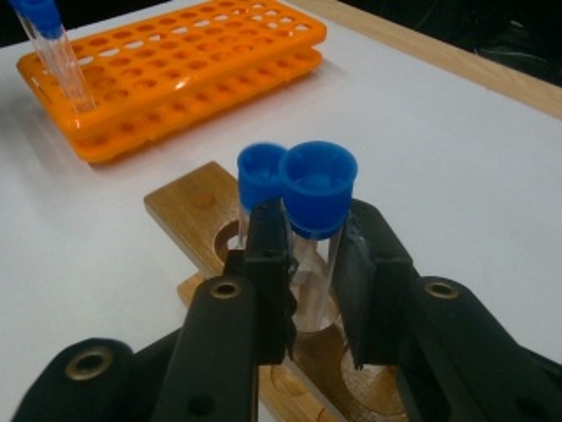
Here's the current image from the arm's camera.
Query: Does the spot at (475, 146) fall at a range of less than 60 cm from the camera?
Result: yes
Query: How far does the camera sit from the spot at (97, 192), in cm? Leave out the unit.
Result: 27.1
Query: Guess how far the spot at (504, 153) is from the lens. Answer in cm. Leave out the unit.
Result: 30.3
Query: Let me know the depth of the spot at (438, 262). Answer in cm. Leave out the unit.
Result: 23.4
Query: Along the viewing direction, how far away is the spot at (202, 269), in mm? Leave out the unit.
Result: 136
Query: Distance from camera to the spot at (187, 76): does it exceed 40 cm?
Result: no
